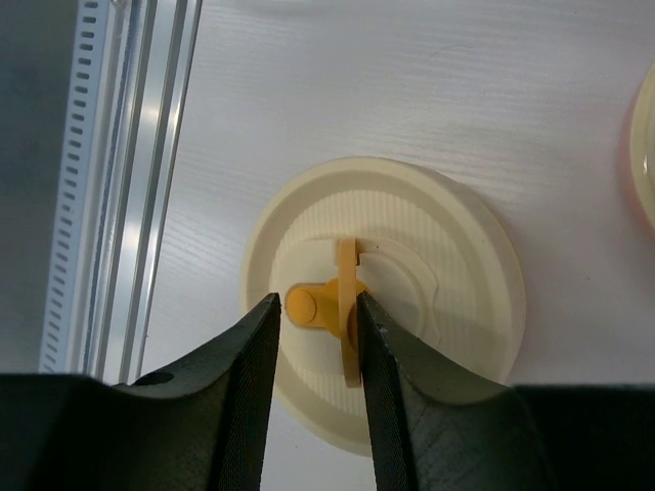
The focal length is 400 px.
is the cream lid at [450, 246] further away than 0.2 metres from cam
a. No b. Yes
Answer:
a.
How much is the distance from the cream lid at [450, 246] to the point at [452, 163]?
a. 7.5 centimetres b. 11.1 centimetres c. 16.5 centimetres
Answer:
a.
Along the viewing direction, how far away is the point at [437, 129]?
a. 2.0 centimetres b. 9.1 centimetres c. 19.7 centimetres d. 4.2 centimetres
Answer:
c.
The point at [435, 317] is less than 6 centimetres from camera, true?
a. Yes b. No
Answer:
b.
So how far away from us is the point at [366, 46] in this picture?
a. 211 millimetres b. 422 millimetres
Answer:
a.
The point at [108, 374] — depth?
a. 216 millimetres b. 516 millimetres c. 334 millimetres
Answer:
c.
